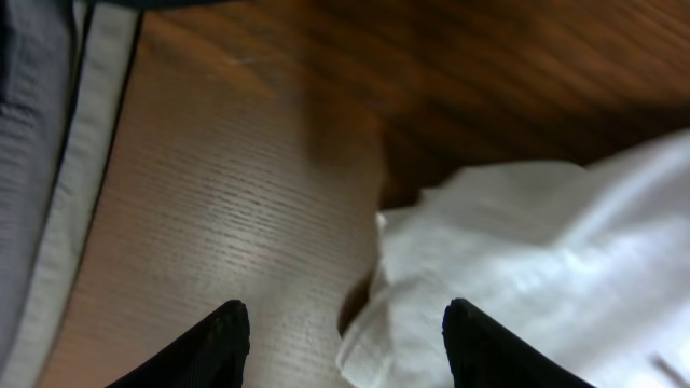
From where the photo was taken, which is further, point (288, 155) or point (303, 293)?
point (303, 293)

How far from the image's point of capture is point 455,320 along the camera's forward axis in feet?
0.290

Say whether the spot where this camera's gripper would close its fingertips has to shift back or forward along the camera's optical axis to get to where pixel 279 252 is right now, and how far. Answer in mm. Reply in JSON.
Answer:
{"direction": "forward", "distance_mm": 90}

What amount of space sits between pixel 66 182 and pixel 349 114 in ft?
0.441

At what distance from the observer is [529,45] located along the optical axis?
16.5 cm

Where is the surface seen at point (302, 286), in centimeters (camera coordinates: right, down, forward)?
(-2.5, 5.0, 19.1)

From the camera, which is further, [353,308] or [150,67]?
[353,308]

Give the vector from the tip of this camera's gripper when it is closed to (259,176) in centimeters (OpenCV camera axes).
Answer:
(-4.3, -4.3, 7.8)

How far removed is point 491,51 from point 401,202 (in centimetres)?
8.4

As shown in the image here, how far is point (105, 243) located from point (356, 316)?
0.138 m

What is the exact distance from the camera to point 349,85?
0.541 ft

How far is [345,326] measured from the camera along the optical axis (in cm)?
19.9

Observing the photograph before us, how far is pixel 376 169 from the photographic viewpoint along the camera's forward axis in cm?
17.7

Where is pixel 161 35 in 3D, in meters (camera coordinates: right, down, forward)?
(-0.083, -0.071, 0.154)

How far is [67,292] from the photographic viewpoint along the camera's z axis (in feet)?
0.593

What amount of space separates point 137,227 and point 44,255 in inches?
1.68

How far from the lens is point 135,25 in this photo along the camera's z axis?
0.150 metres

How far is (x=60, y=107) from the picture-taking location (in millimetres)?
148

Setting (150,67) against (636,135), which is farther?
(636,135)

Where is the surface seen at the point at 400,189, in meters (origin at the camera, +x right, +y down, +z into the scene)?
(0.027, -0.003, 0.180)

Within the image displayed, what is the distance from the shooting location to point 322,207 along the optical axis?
180mm

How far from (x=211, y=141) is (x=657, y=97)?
0.223 metres

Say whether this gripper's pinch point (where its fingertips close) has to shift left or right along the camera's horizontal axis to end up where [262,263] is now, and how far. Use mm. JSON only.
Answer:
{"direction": "left", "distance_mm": 44}

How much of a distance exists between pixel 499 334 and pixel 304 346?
15.4 centimetres

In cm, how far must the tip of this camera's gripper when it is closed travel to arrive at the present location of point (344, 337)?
11.5
